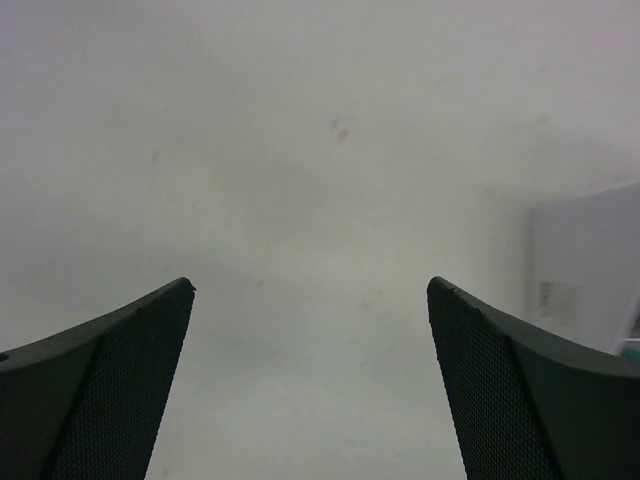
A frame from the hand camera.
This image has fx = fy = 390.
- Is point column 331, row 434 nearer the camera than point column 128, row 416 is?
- No.
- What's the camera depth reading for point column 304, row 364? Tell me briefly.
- The depth is 0.293 m.
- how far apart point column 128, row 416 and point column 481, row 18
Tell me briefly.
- ~0.363 m
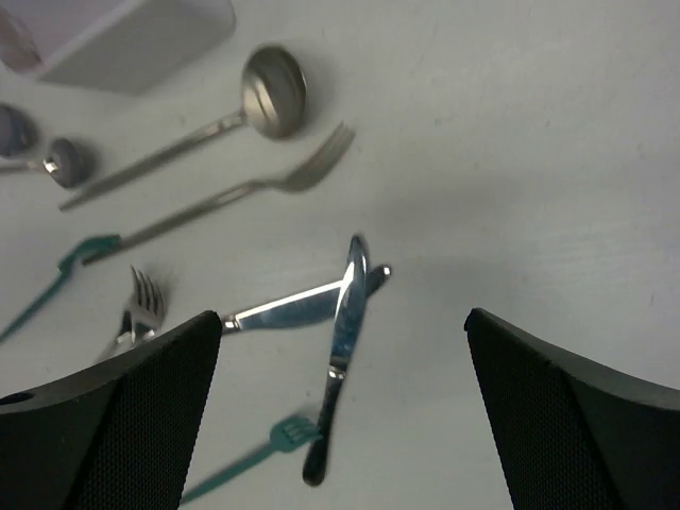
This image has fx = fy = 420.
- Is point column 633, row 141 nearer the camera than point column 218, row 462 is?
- Yes.
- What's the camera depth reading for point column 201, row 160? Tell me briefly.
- The depth is 0.264 m.
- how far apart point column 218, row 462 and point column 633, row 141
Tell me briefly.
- ~0.344 m
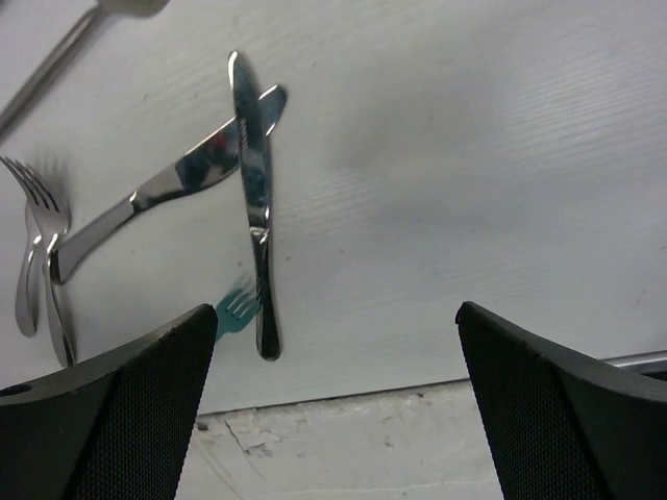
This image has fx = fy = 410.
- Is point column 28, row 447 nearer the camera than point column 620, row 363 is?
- Yes.
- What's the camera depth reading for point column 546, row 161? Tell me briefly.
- The depth is 0.187 m.
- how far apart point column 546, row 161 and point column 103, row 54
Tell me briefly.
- ~0.226 m
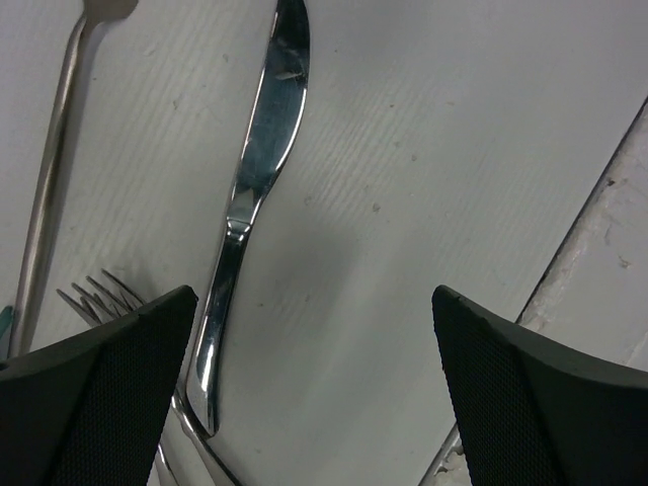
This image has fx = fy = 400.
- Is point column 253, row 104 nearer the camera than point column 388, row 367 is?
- Yes.
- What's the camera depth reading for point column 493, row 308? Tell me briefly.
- The depth is 0.231 m.
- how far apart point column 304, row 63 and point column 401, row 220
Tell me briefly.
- ~0.089 m
